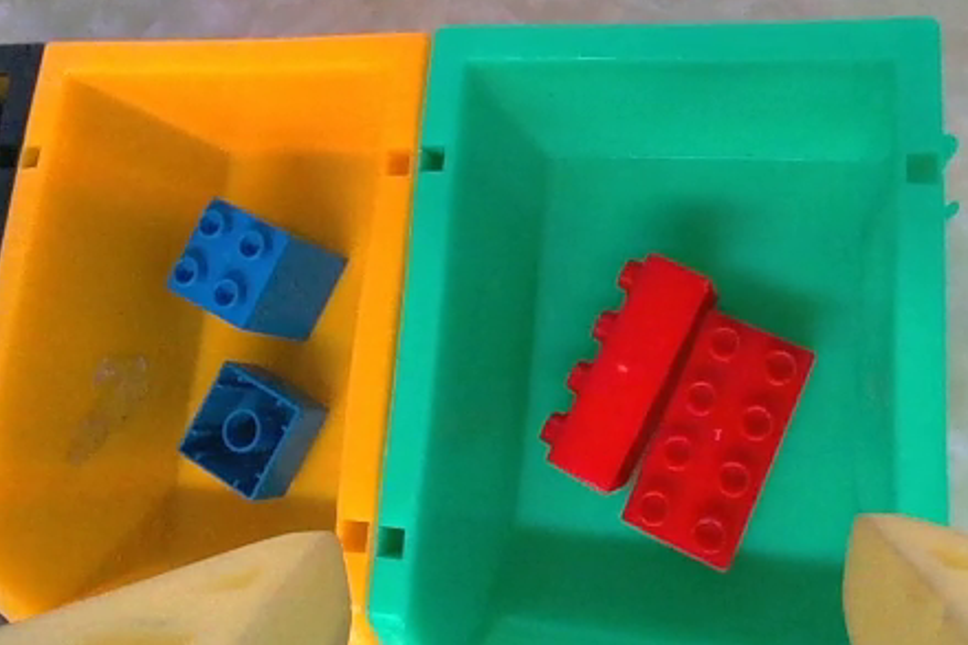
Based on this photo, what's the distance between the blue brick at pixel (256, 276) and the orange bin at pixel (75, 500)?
about 8.3 cm
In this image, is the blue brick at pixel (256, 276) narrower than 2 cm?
no
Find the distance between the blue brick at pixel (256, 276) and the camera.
about 25.6 cm
